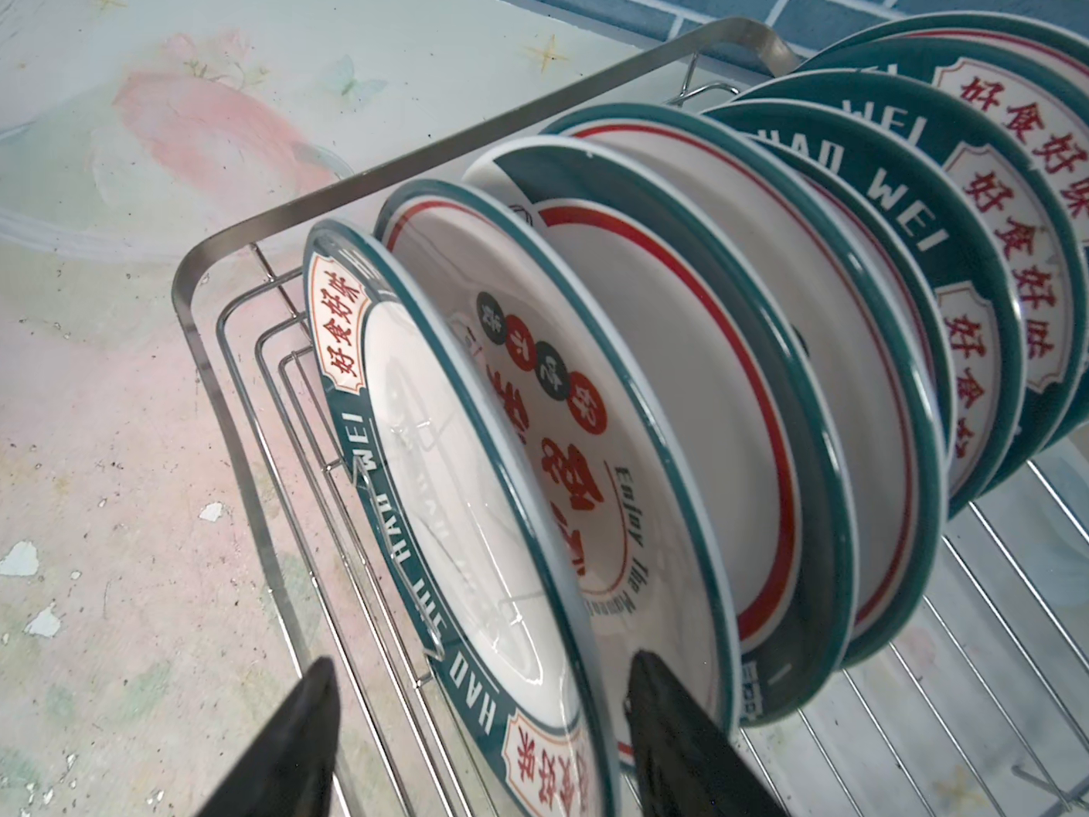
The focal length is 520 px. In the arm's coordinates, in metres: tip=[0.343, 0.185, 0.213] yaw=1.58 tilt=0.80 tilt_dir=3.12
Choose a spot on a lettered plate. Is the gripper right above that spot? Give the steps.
Lettered plate: pixel (674, 284)
Going straight down, the gripper lands at: (460, 621)
Offset right in the image ≈ 0.054 m
Offset up in the image ≈ 0.084 m
Image right, in the arm's axes = (cos(yaw), sin(yaw)) = (cos(1.58), sin(1.58)) = (-0.009, 1.000)
Image up, in the arm's axes = (-sin(yaw), cos(yaw)) = (-1.000, -0.009)
Move = offset right × image right + offset up × image up = 0.054 × (-0.009, 1.000) + 0.084 × (-1.000, -0.009) = (-0.084, 0.053) m
Target = tip + move = (0.343, 0.185) + (-0.084, 0.053) = (0.259, 0.238) m
Distance to move = √((-0.084)² + 0.053²) = 0.099 m
Lined up (within 0.02 m)? 0.099 ≥ 0.02, so no
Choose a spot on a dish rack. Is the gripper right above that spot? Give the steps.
Dish rack: pixel (978, 725)
Going straight down, the gripper lands at: (460, 621)
Offset right in the image ≈ 0.284 m
Offset up in the image ≈ -0.056 m
Image right, in the arm's axes = (cos(yaw), sin(yaw)) = (cos(1.58), sin(1.58)) = (-0.009, 1.000)
Image up, in the arm's axes = (-sin(yaw), cos(yaw)) = (-1.000, -0.009)
Move = offset right × image right + offset up × image up = 0.284 × (-0.009, 1.000) + (-0.056) × (-1.000, -0.009) = (0.053, 0.285) m
Target = tip + move = (0.343, 0.185) + (0.053, 0.285) = (0.396, 0.470) m
Distance to move = √(0.053² + 0.285²) = 0.290 m
Lined up (within 0.02 m)? 0.290 ≥ 0.02, so no
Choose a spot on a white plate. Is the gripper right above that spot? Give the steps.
White plate: pixel (756, 200)
Going straight down, the gripper lands at: (460, 621)
Offset right in the image ≈ 0.071 m
Offset up in the image ≈ 0.100 m
Image right, in the arm's axes = (cos(yaw), sin(yaw)) = (cos(1.58), sin(1.58)) = (-0.009, 1.000)
Image up, in the arm's axes = (-sin(yaw), cos(yaw)) = (-1.000, -0.009)
Move = offset right × image right + offset up × image up = 0.071 × (-0.009, 1.000) + 0.100 × (-1.000, -0.009) = (-0.101, 0.070) m
Target = tip + move = (0.343, 0.185) + (-0.101, 0.070) = (0.242, 0.255) m
Distance to move = √((-0.101)² + 0.070²) = 0.123 m
Lined up (within 0.02 m)? 0.123 ≥ 0.02, so no
